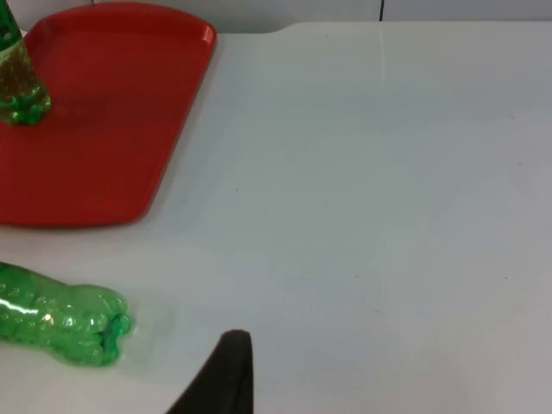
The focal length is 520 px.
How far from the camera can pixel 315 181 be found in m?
0.53

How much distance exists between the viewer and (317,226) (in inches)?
19.52

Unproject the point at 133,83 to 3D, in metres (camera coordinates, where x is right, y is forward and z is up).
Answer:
(-0.174, 0.649, 0.171)

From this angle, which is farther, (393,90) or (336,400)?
(393,90)

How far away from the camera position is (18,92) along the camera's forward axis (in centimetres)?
57.5

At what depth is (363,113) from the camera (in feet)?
1.97

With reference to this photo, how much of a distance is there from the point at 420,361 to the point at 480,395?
0.154 feet

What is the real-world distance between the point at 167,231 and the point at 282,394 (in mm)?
193

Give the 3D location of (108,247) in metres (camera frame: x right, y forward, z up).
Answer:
(-0.155, 0.491, -0.023)

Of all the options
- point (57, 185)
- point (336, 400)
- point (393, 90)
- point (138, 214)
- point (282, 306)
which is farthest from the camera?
point (393, 90)

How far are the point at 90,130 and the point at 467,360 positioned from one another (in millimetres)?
453

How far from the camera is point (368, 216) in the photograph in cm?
50.1

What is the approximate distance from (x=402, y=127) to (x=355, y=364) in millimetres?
287

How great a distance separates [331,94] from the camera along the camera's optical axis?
623 mm

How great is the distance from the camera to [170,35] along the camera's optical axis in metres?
0.71

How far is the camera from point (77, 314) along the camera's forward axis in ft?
1.28

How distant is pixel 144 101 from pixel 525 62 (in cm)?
46.3

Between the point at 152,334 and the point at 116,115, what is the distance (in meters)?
0.29

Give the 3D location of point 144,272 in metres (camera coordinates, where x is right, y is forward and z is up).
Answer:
(-0.117, 0.471, -0.045)

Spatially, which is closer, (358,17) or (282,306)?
(282,306)

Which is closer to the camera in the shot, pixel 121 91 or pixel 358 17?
pixel 121 91

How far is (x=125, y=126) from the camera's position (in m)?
0.60

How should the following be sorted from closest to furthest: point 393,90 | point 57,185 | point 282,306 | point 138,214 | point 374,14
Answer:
point 282,306, point 138,214, point 57,185, point 393,90, point 374,14
